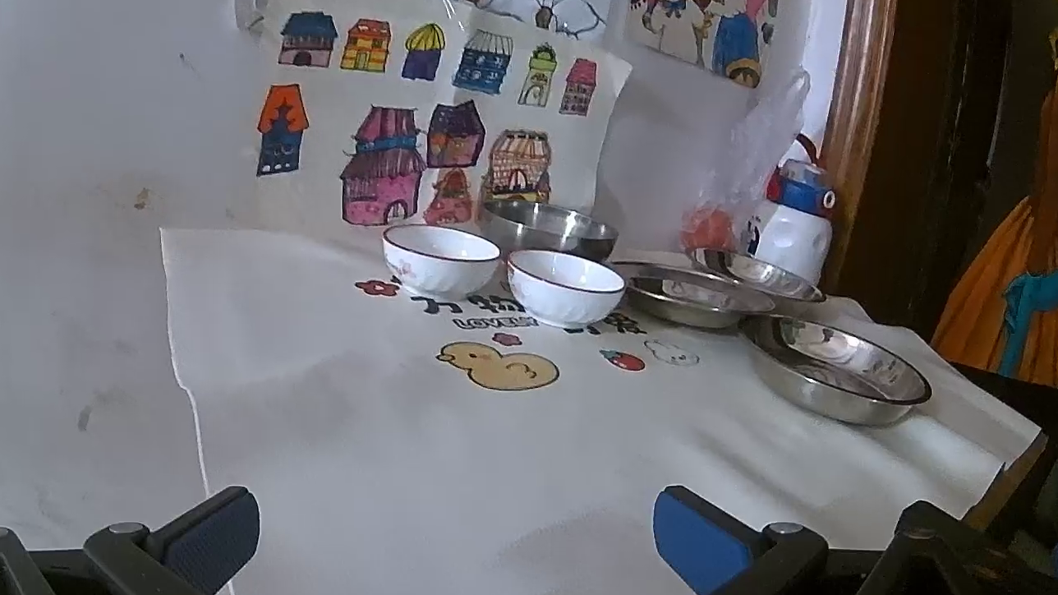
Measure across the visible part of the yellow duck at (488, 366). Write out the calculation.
Real size: about 7.2 cm
Edges: (437, 356), (556, 380)
Size in the image = sqrt((556 - 437)^2 + (380 - 356)^2) = 121 px
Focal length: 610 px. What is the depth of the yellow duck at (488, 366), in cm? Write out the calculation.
Depth = focal length * real size / size in the image = 610 * 7.2 / 121 = 36.3 cm
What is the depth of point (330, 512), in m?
0.223
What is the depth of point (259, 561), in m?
0.192
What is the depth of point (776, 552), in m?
0.083
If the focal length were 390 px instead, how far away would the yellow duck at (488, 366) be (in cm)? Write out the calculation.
Depth = focal length * real size / size in the image = 390 * 7.2 / 121 = 23.2 cm
